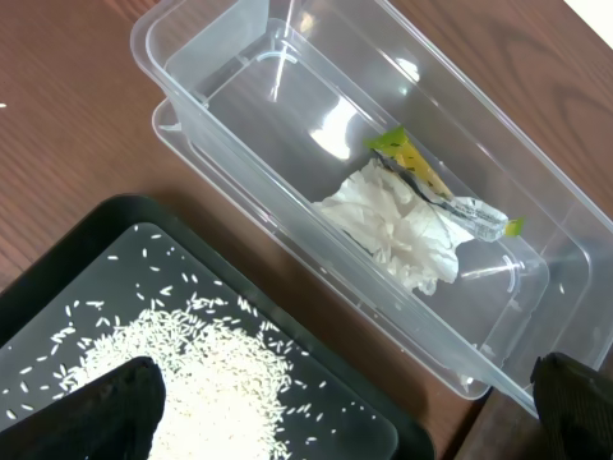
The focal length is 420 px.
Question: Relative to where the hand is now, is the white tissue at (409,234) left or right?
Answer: right

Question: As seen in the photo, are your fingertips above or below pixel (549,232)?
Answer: below

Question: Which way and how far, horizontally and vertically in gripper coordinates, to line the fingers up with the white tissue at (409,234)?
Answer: right 4.6 cm, down 6.1 cm

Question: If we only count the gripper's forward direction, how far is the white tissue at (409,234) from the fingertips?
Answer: 19.5 cm

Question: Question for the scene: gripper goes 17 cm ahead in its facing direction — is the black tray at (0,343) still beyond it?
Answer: no

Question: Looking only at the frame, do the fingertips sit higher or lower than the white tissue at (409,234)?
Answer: lower

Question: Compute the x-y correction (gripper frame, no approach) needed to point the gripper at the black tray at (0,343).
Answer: left 21.0 cm, down 9.9 cm

